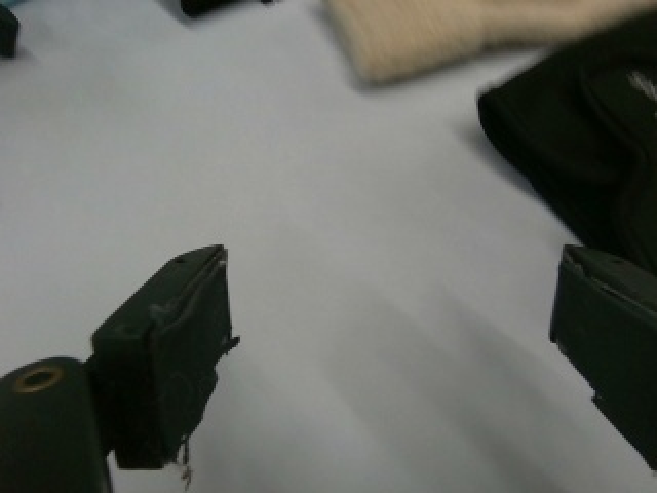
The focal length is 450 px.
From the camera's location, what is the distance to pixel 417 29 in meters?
0.173

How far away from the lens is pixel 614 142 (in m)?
0.130

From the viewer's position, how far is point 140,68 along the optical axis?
209 mm

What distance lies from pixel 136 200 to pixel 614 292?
0.516ft

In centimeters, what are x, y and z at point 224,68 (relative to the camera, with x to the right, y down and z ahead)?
(-4.6, -8.0, 20.2)

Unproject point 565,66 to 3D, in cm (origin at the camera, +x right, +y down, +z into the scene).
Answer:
(8.1, -6.2, 14.8)

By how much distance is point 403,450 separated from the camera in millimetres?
114

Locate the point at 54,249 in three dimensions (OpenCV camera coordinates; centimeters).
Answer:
(-9.8, 0.1, 16.4)

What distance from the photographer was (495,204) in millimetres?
149

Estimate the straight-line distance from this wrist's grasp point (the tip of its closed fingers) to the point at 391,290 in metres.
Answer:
0.026

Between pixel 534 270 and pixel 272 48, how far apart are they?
151 millimetres

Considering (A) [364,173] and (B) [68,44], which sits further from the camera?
(B) [68,44]

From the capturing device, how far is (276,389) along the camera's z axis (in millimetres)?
127

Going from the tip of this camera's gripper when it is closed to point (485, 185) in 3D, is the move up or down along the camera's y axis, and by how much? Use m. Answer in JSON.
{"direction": "up", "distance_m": 0.028}

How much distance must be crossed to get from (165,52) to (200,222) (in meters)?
0.103

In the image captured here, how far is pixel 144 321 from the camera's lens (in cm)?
6.7

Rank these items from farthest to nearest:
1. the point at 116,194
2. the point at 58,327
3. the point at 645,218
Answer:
the point at 116,194 → the point at 58,327 → the point at 645,218

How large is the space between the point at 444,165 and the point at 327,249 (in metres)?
0.054

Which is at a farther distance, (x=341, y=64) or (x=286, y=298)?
(x=341, y=64)

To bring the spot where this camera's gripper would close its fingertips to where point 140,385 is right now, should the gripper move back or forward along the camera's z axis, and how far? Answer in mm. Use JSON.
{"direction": "back", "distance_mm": 47}

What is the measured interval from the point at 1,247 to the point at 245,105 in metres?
0.105

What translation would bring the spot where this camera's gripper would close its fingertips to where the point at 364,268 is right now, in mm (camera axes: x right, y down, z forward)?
(-3, 0, 30)

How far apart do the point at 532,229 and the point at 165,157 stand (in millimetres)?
140

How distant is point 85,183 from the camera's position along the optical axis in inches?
7.02

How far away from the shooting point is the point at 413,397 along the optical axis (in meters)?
0.120

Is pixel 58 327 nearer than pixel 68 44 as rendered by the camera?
Yes

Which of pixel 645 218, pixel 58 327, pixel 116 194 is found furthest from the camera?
pixel 116 194
